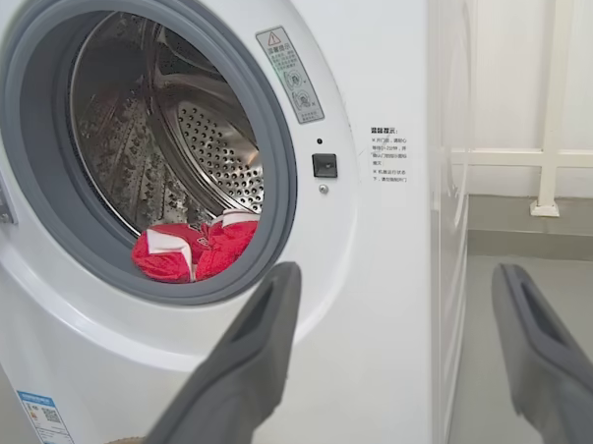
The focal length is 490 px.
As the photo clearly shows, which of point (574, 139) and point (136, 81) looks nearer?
point (136, 81)

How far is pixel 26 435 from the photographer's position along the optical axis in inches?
32.63

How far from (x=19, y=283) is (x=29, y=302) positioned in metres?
0.025

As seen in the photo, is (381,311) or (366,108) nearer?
(366,108)

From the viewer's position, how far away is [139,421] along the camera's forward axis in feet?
2.105

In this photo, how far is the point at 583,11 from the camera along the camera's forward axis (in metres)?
0.956

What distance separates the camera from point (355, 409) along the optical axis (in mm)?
498

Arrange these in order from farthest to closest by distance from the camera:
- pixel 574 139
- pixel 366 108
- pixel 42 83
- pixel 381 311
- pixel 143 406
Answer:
pixel 574 139, pixel 143 406, pixel 42 83, pixel 381 311, pixel 366 108

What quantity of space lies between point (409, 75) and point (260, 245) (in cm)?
22.2

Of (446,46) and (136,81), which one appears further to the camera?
(136,81)

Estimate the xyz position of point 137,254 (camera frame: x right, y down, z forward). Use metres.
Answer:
(-0.181, 0.037, 0.594)

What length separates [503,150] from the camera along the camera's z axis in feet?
3.550

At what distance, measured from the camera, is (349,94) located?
1.196 ft

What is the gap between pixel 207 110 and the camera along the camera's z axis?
2.639 ft

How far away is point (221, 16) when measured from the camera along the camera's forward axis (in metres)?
0.396

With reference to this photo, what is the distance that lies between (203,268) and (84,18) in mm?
272

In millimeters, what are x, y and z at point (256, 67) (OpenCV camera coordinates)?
(-34, -130, 407)

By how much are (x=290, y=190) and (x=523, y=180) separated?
95.0 cm

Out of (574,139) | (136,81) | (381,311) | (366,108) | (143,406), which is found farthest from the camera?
(574,139)

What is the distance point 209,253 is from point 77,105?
248 millimetres

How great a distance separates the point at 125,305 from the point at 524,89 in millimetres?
958

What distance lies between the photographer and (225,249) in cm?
53.9

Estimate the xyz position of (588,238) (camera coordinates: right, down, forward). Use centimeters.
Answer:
(66.6, 4.0, 101.2)
